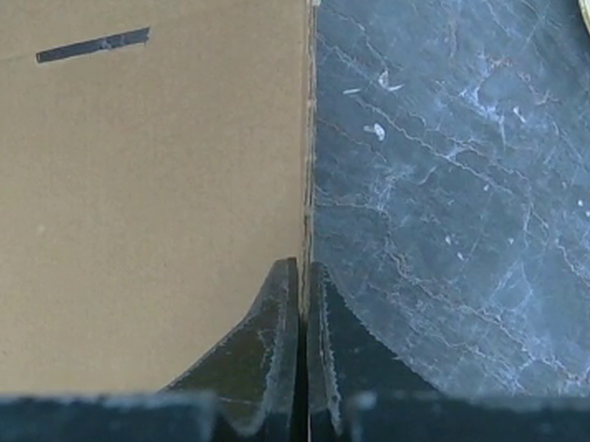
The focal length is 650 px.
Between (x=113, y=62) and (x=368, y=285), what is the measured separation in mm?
162

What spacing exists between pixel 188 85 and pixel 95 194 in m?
0.056

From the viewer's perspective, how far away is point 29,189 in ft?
0.789

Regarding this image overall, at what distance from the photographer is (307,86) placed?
16.3 centimetres

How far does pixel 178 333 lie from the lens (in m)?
0.205

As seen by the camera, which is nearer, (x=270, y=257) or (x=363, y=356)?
(x=363, y=356)

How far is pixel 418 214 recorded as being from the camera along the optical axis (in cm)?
31.5

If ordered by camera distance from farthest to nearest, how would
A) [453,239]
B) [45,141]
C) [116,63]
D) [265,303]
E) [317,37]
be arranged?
[453,239] → [317,37] → [45,141] → [116,63] → [265,303]

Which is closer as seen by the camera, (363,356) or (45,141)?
(363,356)

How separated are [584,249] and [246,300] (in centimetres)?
22.3

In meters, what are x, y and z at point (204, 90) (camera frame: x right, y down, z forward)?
(-0.026, -0.038, 0.187)

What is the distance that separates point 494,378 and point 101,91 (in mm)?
235

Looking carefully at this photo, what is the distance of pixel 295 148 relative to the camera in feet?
0.559

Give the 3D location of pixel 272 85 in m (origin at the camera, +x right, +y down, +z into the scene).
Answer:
(-0.006, -0.036, 0.173)

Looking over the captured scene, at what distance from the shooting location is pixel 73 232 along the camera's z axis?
22.8 cm

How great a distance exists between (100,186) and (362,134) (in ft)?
0.440

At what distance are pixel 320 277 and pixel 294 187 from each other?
1.71 inches

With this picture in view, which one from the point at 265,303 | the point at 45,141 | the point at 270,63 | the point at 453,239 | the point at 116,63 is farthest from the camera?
the point at 453,239

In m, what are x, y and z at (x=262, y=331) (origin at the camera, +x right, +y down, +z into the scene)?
(-0.005, 0.017, 0.102)

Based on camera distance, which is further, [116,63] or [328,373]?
[116,63]

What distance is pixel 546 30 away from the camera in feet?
1.061

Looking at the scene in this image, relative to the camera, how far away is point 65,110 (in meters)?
0.225

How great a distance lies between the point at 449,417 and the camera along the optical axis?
3.4 centimetres
